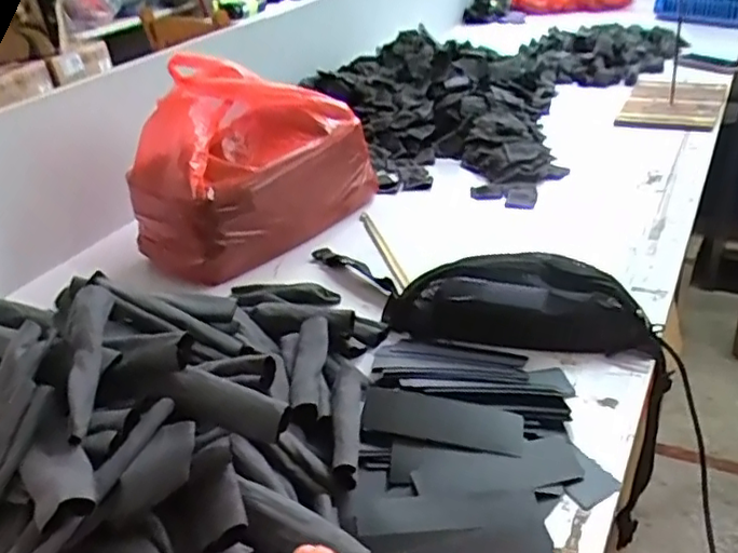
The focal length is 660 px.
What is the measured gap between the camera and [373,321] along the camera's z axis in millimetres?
814

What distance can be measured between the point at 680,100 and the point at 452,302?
902mm

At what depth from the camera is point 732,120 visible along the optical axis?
1.764m

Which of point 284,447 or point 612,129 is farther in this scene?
point 612,129

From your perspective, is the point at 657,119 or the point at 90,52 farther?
the point at 90,52

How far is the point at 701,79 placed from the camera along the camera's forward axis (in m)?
1.365

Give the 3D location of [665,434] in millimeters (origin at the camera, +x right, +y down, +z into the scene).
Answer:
(741, 395, 1661)

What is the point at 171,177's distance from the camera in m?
0.886

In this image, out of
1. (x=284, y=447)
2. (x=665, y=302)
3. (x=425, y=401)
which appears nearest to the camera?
(x=284, y=447)

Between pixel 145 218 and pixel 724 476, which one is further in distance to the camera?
pixel 724 476

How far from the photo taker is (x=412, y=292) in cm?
84.9

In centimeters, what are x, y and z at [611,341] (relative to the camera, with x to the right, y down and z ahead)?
(26.5, 7.1, 72.6)

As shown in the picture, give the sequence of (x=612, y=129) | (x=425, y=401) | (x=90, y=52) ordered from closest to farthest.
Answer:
1. (x=425, y=401)
2. (x=612, y=129)
3. (x=90, y=52)

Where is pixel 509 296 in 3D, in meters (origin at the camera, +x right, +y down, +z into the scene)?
(0.163, 0.023, 0.768)

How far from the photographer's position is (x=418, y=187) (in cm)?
117.1

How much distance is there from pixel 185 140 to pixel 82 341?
0.461m

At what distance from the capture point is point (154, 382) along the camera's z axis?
503 mm

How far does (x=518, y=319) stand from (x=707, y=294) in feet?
5.187

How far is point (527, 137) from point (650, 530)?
2.957 ft

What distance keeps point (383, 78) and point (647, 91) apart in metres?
0.581

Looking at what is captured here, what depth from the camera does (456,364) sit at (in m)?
0.711

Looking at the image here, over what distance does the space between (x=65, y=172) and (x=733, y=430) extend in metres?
1.650

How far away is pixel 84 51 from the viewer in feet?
8.565
